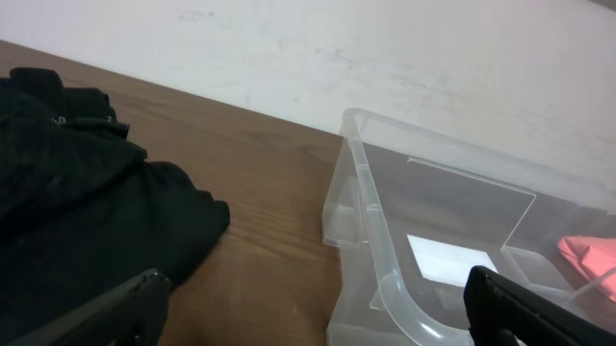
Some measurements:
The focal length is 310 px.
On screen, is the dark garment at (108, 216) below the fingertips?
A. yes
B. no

B

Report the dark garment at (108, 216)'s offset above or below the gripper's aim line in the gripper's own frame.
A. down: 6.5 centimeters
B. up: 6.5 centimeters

A

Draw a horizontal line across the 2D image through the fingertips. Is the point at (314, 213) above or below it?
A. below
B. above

B

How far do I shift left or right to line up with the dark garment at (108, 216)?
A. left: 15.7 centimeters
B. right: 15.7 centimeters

A

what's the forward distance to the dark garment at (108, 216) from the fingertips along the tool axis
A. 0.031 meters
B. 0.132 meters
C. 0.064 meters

B

